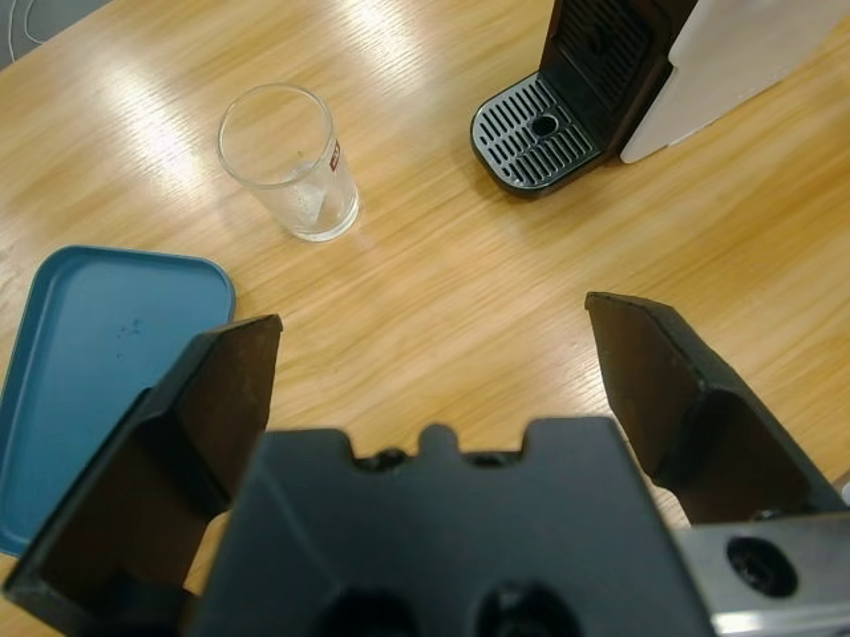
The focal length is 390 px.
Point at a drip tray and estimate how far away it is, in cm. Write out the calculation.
Position in the image: (529, 140)
Opposite edges: (495, 96), (562, 182)
Size in pixels = √((562 - 495)² + (182 - 96)²) = 109 px
Physical size ≈ 8.5 cm
Distance = focal length × physical size / size in pixels = 390 × 8.5 / 109 = 30.4 cm
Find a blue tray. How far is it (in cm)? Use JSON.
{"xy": [110, 315], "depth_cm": 31.1}
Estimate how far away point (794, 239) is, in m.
0.30
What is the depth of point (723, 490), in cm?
7.3
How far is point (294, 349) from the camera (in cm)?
30.0
